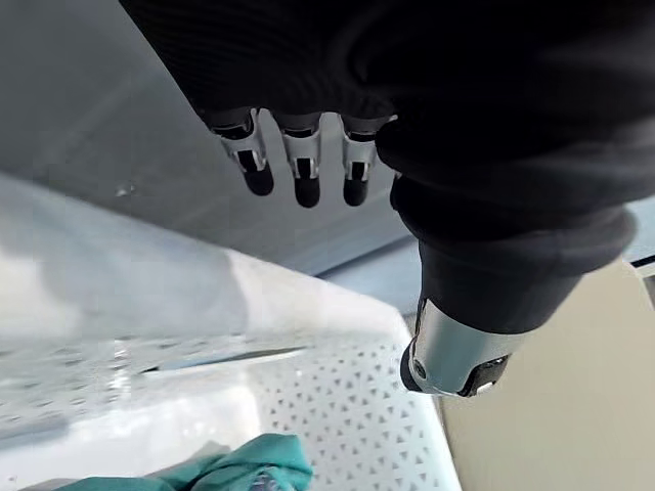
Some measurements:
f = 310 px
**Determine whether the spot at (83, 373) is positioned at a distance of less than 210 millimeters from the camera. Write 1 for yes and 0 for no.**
1

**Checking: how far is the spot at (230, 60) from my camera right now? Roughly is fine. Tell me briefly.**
Maybe 65 millimeters.

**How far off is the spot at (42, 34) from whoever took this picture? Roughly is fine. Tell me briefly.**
Somewhere near 116 millimeters.

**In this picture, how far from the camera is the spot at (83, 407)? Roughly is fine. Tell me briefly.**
Its depth is about 131 millimeters.

